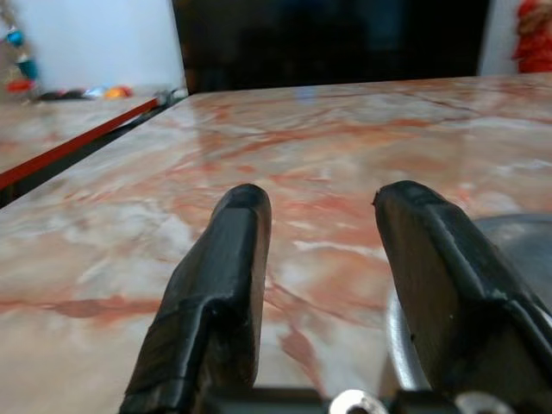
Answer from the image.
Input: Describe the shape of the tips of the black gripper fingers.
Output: Rounded
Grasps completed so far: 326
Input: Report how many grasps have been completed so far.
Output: 326 grasps
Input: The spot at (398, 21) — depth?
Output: 0.992 metres
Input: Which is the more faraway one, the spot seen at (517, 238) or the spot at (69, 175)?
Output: The spot at (69, 175)
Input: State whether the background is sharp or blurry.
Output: Blurry
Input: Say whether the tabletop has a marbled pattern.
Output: Yes, the tabletop has a marbled pattern.
